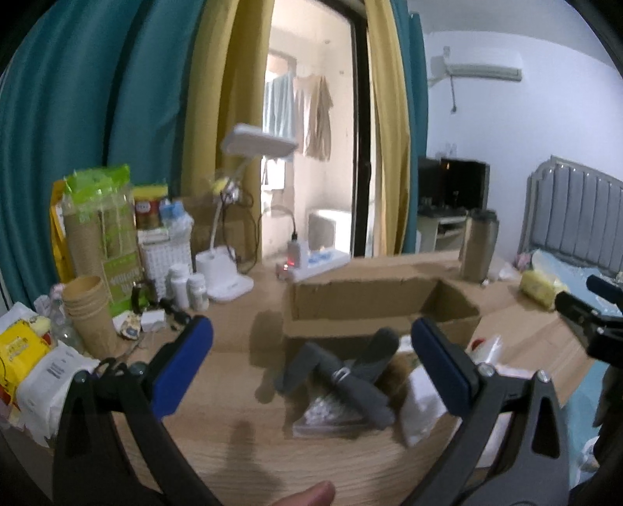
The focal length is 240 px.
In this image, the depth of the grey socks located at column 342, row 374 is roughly 190 millimeters.
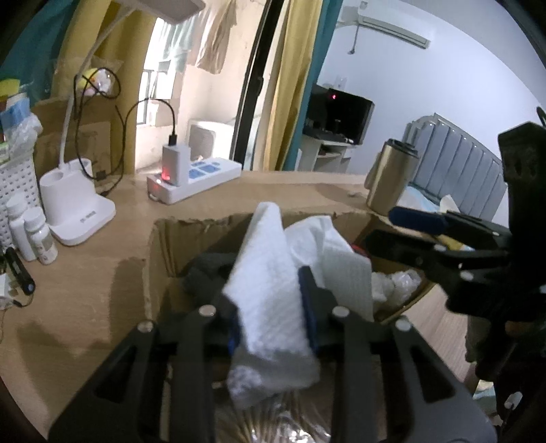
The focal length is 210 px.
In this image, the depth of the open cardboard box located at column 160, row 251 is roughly 153 millimeters.
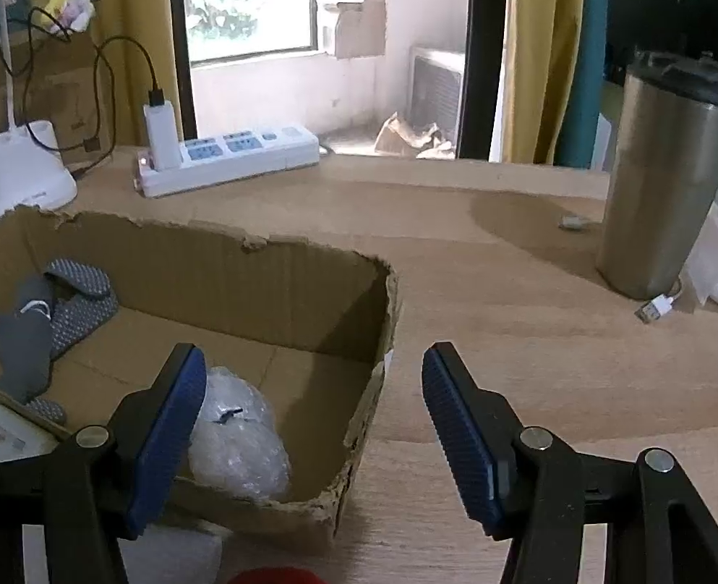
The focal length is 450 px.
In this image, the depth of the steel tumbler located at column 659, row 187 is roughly 235 millimeters.
